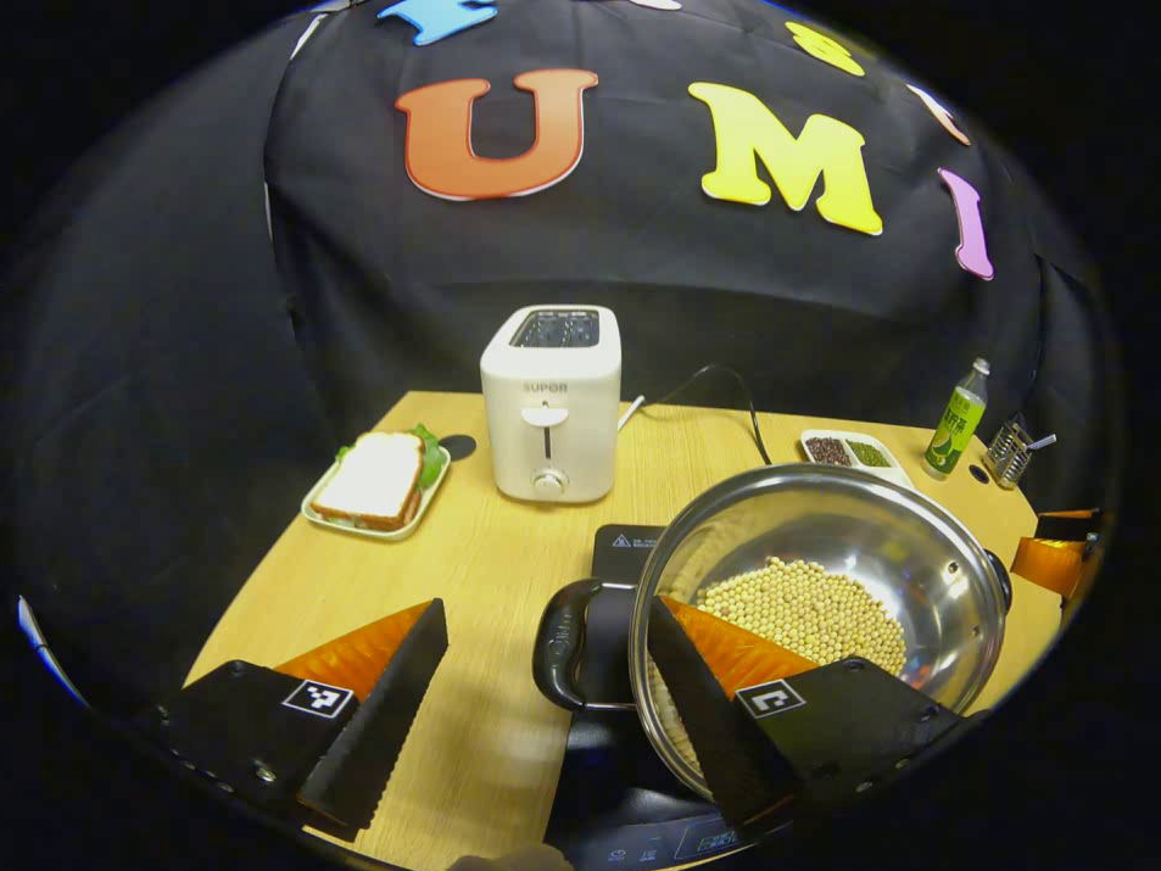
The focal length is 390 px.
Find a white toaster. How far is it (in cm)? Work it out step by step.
Location: (551, 355)
Endpoints: (485, 403), (618, 403)
Size in the image = 618 − 485 = 133 px
True size ≈ 11.3 cm
Distance from the camera = focal length × true size / size in the image = 390 × 11.3 / 133 = 33.1 cm
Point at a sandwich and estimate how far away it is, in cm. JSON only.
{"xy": [389, 467], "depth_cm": 37.0}
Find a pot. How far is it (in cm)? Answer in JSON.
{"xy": [816, 513], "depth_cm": 22.0}
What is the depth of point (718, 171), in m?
0.394
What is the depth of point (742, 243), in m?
0.457
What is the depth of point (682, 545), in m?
0.185
